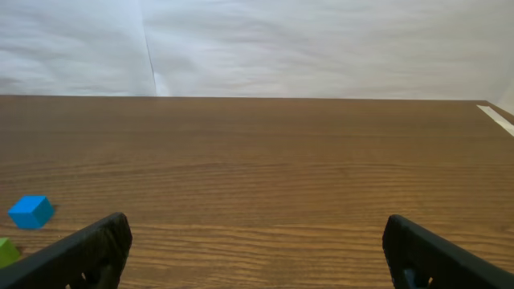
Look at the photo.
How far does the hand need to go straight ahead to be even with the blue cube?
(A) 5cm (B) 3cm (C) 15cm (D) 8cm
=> (C) 15cm
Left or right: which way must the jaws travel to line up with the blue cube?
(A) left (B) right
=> (A) left
